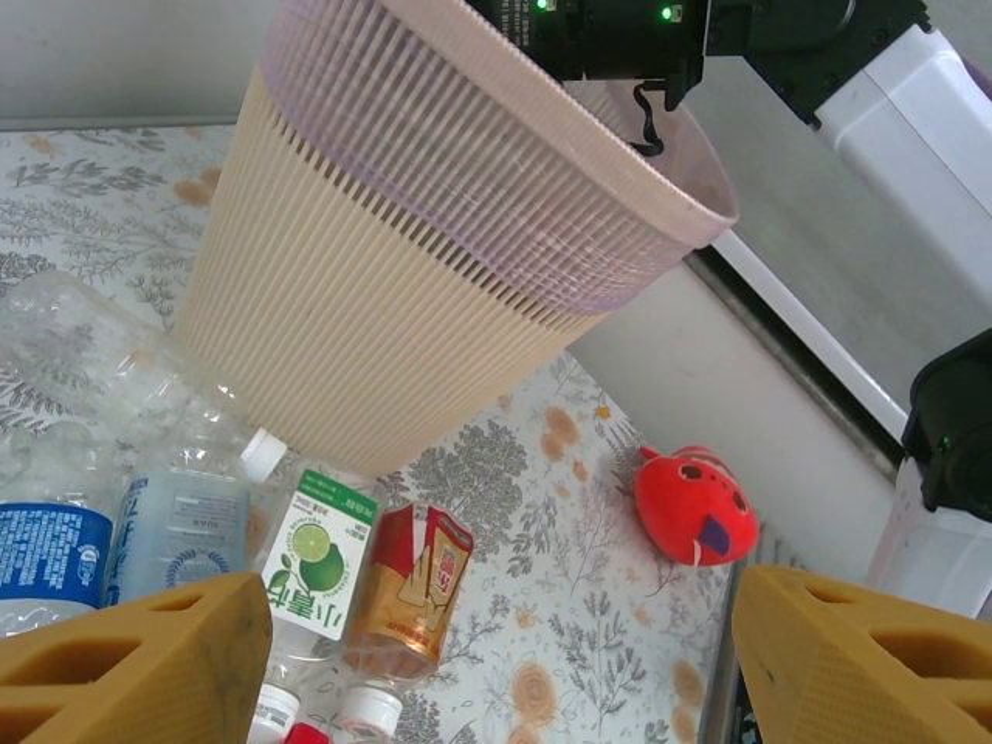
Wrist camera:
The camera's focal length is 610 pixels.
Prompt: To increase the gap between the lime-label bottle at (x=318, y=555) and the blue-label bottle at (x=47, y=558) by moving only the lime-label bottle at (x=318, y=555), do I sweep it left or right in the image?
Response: right

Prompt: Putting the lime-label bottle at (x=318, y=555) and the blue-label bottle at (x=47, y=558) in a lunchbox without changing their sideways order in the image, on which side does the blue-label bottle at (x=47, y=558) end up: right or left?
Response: left

